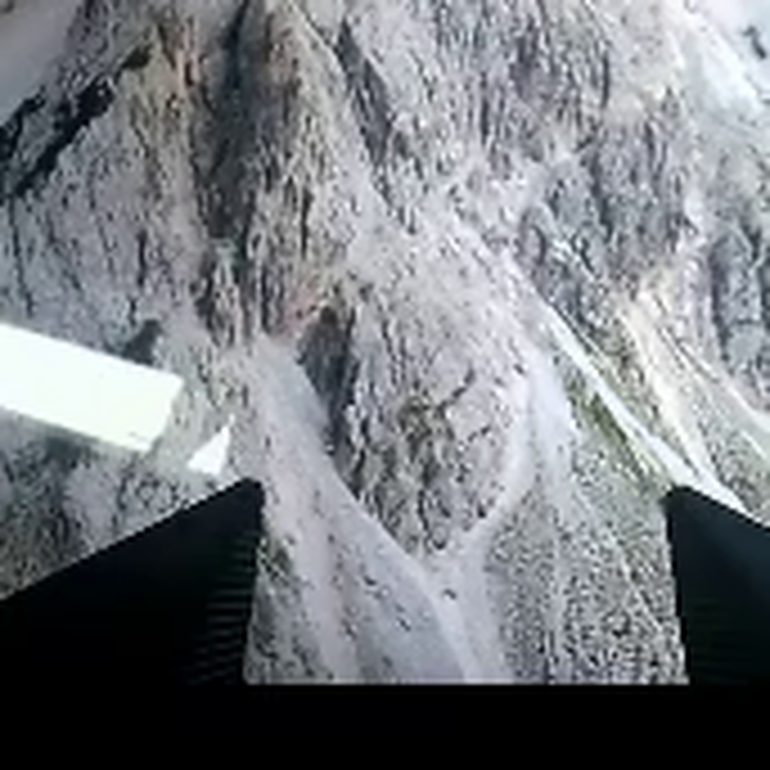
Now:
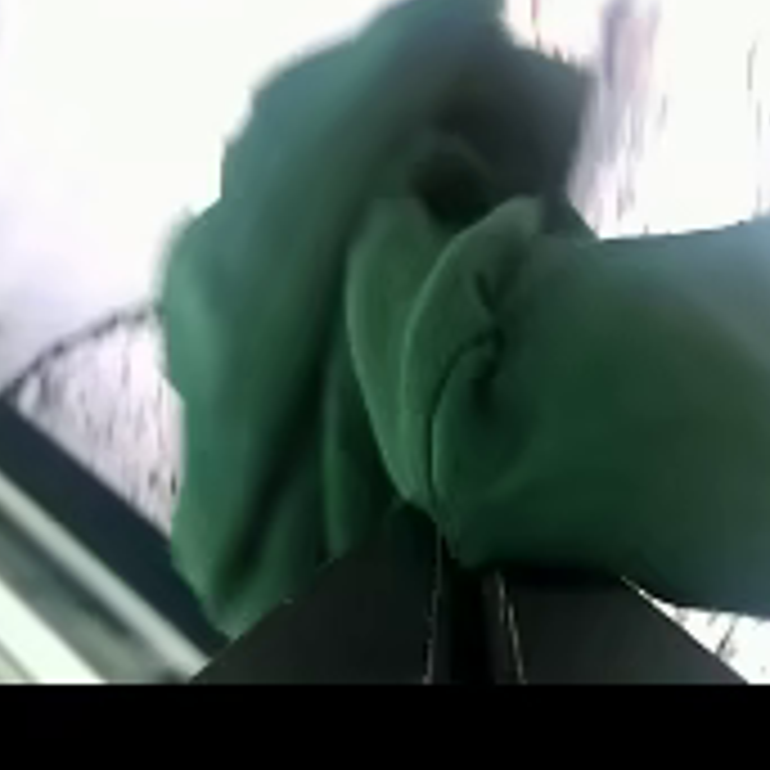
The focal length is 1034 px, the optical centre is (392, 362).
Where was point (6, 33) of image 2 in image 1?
out of view
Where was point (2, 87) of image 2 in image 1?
out of view
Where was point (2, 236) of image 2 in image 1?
out of view
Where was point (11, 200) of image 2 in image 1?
out of view
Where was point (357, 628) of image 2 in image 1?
on the gripper
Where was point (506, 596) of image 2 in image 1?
on the gripper
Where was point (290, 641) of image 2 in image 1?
on the gripper
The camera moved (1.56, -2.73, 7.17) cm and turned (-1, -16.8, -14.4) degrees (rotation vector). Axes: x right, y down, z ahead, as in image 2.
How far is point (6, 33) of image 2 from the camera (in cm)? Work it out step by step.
Same point in image 1: out of view, so can't triangulate
Depth: about 54.3 cm
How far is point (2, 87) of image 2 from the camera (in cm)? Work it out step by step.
Same point in image 1: out of view, so can't triangulate
Depth: about 54.5 cm
